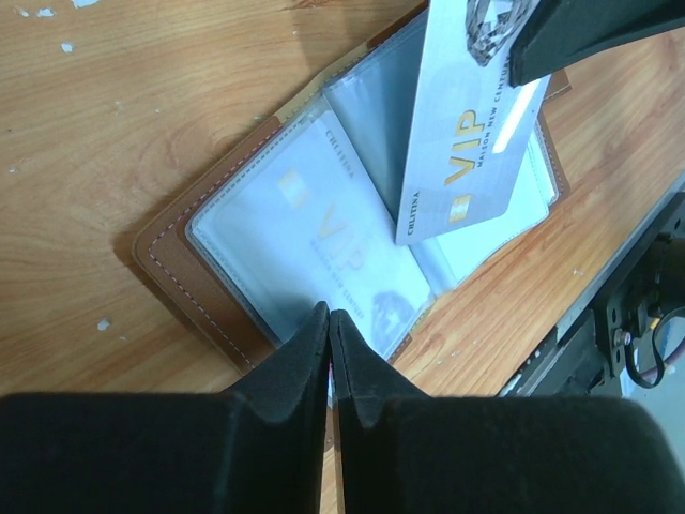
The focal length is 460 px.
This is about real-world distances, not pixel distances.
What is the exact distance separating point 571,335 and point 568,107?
144 mm

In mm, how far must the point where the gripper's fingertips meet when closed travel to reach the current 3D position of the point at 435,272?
55

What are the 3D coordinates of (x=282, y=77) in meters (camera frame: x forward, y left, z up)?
(0.143, 0.019, 0.056)

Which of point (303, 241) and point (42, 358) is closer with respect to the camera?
point (42, 358)

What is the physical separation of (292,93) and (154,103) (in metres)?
0.04

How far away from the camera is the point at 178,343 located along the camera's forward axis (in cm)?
12.9

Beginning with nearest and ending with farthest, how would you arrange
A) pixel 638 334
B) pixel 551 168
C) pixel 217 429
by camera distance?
pixel 217 429, pixel 551 168, pixel 638 334

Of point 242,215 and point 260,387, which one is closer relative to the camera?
point 260,387

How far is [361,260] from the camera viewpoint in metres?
0.16

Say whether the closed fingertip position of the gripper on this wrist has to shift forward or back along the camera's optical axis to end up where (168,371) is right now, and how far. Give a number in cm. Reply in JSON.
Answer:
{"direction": "back", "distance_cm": 2.2}

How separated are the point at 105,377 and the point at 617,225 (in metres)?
0.34

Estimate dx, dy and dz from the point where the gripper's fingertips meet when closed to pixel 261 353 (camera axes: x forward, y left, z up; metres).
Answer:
(-0.010, 0.020, -0.009)

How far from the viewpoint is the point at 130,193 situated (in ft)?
0.38

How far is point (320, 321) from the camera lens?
0.13m

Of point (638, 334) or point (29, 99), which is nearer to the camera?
point (29, 99)

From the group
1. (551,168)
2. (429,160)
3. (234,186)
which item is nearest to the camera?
(234,186)

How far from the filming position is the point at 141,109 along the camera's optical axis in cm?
11.7

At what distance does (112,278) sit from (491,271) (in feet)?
0.58

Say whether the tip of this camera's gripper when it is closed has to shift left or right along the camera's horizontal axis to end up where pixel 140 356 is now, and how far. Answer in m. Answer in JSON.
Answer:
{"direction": "left", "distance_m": 0.050}

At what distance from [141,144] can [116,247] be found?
2.7 centimetres

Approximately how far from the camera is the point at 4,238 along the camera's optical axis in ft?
0.33

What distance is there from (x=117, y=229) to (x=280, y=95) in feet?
0.21

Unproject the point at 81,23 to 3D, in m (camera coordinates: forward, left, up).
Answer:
(0.106, 0.061, 0.055)

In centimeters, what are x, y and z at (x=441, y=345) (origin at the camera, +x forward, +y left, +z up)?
(21.0, -4.5, -4.0)

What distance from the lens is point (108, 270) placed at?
0.377ft

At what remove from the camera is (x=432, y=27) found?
0.411 feet

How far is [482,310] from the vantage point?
230 millimetres
